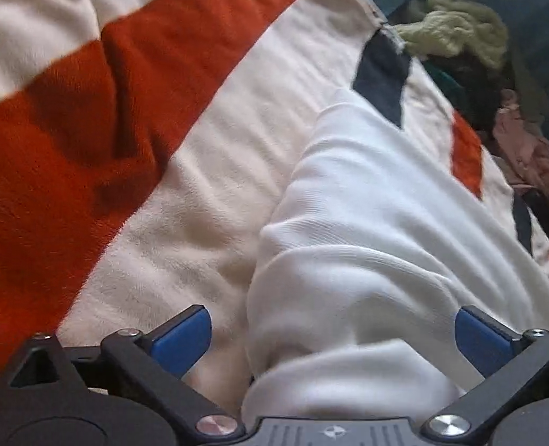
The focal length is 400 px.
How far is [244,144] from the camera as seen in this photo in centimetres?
26.3

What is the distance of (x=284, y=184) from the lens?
27.3 cm

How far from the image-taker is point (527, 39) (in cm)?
137.6

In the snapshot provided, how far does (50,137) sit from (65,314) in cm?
8.3

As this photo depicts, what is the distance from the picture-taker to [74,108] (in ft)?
0.592

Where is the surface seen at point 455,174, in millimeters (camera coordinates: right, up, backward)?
(277, 75, -566)

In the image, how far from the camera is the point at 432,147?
547 millimetres

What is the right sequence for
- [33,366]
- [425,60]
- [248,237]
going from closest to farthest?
[33,366], [248,237], [425,60]

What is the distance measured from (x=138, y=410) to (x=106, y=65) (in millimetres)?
199

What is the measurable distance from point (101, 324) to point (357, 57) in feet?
1.600

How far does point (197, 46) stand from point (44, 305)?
21.4cm

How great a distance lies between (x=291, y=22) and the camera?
424 millimetres

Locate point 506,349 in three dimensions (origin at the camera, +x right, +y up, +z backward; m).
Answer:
(0.066, -0.038, -0.098)

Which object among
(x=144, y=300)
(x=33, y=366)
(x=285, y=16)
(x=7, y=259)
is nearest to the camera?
(x=33, y=366)

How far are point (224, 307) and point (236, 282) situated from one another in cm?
1.8

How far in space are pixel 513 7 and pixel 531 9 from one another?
90mm

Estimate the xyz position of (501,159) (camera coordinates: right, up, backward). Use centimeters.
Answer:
(82.5, 23.5, -127.7)

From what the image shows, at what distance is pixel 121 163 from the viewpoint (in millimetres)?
191

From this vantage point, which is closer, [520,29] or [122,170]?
[122,170]

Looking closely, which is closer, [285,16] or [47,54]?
[47,54]

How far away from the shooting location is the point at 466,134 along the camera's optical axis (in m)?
0.660

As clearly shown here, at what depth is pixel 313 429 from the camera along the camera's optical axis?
6.1cm

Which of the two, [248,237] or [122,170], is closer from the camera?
[122,170]
